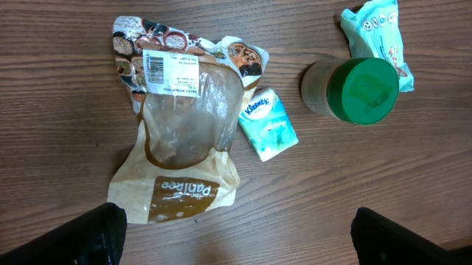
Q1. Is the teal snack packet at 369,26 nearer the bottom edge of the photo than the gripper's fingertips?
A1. no

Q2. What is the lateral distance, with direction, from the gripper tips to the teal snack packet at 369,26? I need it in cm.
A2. right: 15.5 cm

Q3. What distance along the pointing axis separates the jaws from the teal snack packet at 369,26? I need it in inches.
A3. 9.2 in

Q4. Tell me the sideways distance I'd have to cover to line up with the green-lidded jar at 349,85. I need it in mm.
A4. right: 107 mm

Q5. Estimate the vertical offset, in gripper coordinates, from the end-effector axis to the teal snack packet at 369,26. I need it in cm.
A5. up: 6.3 cm

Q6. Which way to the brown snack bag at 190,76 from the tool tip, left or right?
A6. left

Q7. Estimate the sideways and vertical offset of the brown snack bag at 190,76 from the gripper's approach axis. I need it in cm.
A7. left: 4.3 cm, then up: 2.2 cm

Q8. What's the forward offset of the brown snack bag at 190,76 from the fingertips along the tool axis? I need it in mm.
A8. 150 mm

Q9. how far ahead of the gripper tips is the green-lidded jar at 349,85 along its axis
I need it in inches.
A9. 6.0 in

